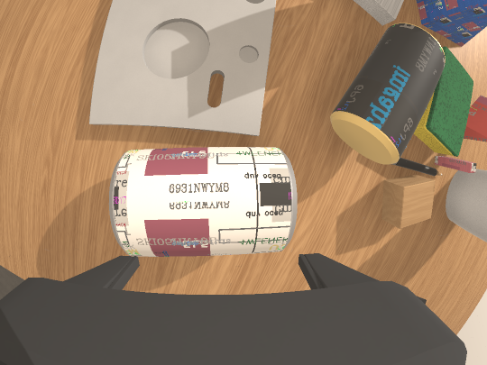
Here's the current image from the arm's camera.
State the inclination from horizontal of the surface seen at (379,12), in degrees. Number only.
89
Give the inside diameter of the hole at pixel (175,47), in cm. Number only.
5
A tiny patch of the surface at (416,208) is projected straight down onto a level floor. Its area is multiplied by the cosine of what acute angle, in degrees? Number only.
0
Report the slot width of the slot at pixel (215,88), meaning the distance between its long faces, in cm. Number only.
1
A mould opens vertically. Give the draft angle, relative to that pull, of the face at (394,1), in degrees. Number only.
90
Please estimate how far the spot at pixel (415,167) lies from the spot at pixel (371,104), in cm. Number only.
13
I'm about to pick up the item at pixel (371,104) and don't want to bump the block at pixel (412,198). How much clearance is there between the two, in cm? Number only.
4
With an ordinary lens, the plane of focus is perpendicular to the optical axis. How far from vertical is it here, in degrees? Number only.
76
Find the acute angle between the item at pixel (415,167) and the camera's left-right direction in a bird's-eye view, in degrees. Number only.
8
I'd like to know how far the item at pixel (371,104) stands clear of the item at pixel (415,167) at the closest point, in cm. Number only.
3
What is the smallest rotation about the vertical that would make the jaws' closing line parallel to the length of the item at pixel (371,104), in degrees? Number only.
54
